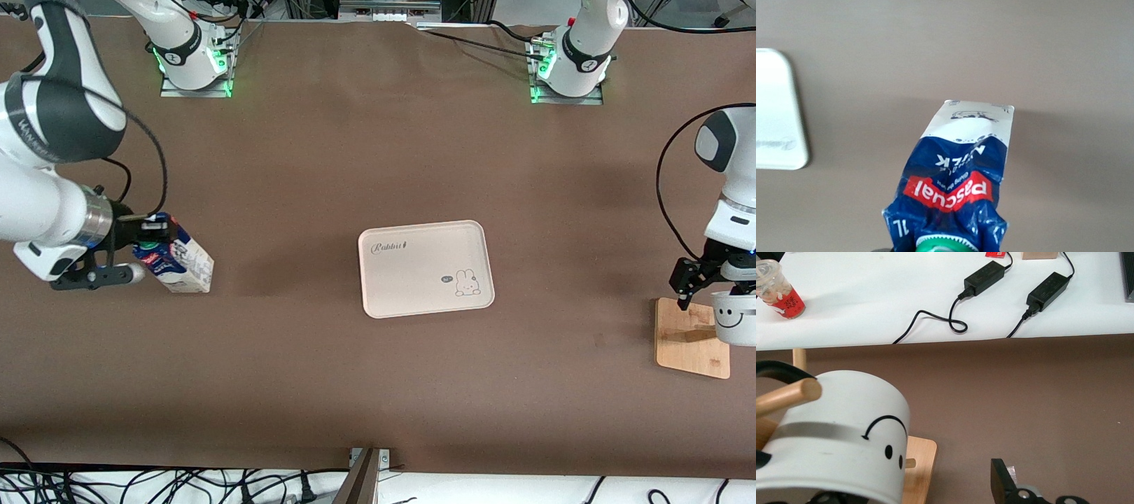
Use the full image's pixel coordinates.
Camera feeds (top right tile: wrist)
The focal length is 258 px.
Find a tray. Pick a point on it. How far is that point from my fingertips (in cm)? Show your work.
Where the fingertips would meet: pixel (947, 239), depth: about 16.4 cm
Tray: pixel (771, 112), depth: about 47.0 cm
Forward = object depth - fingertip depth = 47.0 - 16.4 = 30.6 cm
Right of the fingertips: about -34.7 cm
Down from the fingertips: about -12.2 cm
Total distance = sqrt(forward^2 + right^2 + down^2) = sqrt(30.6^2 + (-34.7)^2 + (-12.2)^2) = 47.8 cm
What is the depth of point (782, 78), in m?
0.446
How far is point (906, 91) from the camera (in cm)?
42.4
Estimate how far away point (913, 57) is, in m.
0.406
